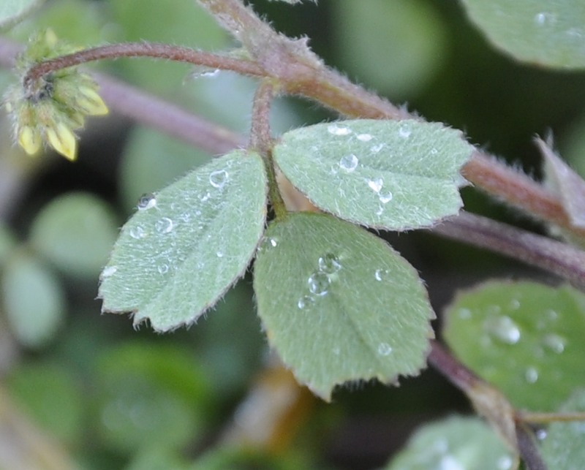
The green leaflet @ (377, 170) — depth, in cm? 5.6 cm
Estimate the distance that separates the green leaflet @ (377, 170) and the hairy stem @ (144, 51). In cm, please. 1.3 cm
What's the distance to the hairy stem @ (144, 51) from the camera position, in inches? 2.2 in
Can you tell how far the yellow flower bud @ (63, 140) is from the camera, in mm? 57 mm
